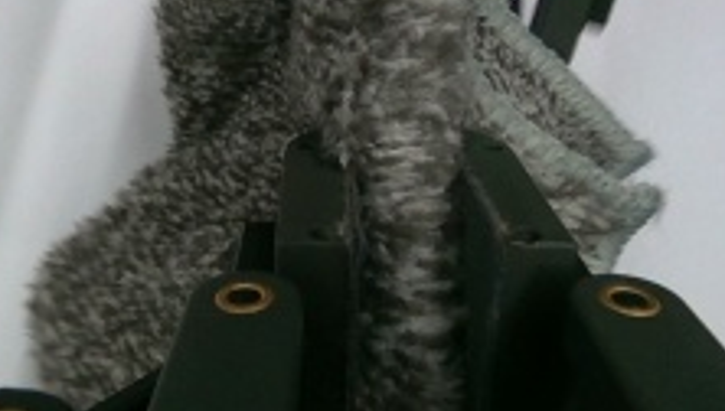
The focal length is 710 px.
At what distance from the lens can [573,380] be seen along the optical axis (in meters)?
0.075

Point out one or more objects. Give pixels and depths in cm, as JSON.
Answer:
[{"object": "sock", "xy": [357, 73], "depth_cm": 8.7}]

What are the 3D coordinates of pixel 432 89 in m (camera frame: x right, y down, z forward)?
(0.009, -0.014, 0.087)

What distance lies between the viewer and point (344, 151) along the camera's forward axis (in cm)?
9.0

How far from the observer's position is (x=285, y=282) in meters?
0.072

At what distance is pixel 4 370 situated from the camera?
0.175 m

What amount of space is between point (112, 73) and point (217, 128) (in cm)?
8.8

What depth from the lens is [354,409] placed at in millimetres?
90

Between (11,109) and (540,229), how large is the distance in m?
0.164

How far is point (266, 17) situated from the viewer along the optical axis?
0.100 m

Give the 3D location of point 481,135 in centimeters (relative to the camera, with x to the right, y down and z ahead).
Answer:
(1.6, -1.0, 9.7)

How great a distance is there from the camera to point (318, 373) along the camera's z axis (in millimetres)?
80

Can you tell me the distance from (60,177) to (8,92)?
30mm

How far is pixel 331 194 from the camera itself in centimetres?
8.5

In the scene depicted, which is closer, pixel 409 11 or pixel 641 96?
pixel 409 11

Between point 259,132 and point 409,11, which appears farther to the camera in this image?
point 259,132

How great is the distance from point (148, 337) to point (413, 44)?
0.256 feet

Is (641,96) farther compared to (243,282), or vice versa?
(641,96)
